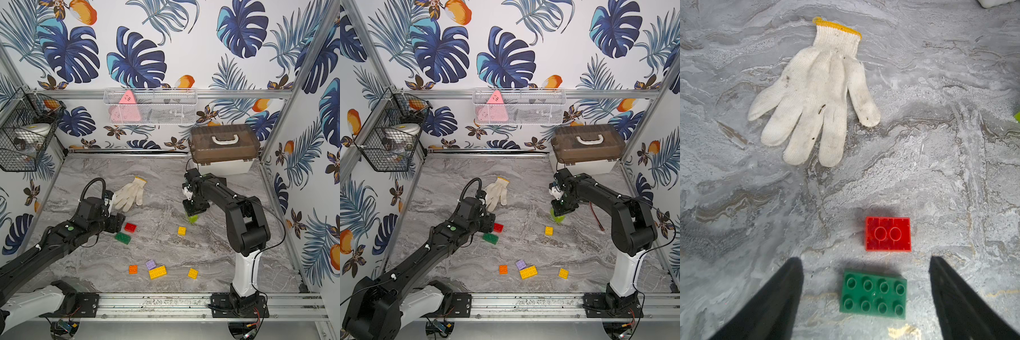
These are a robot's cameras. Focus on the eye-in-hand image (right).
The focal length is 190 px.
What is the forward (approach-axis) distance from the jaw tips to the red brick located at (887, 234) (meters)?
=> 0.084
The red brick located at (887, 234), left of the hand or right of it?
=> right
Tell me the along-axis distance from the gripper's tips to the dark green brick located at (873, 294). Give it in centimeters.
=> 4.7
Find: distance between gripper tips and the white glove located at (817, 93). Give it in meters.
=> 0.219
